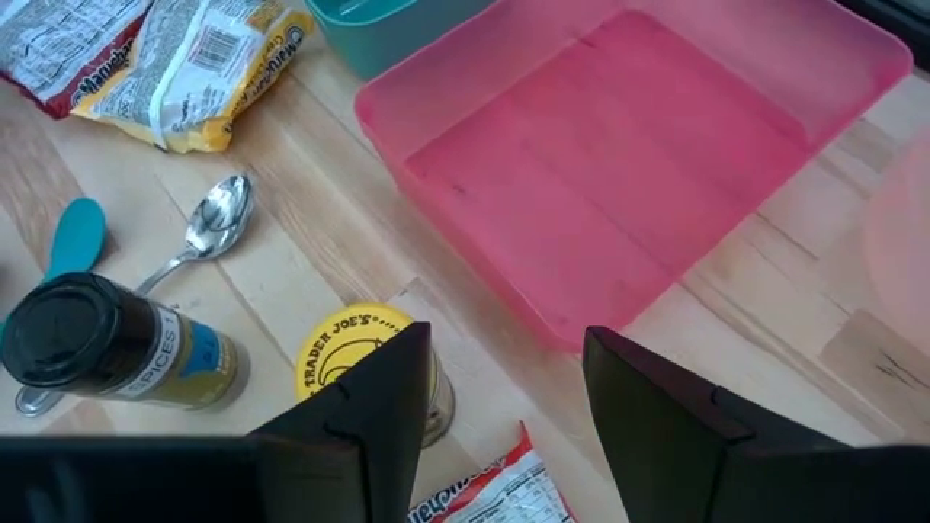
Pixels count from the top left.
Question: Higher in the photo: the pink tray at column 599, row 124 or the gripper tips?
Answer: The pink tray at column 599, row 124.

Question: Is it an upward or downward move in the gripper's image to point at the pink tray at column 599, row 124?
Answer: Up.

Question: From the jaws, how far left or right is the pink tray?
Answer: 0.080 metres right.

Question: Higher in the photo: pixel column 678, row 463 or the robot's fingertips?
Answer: The robot's fingertips.

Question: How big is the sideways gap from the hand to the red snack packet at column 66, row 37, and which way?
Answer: 0.295 metres left.

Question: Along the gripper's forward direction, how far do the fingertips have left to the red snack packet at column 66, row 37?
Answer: 0.271 metres.

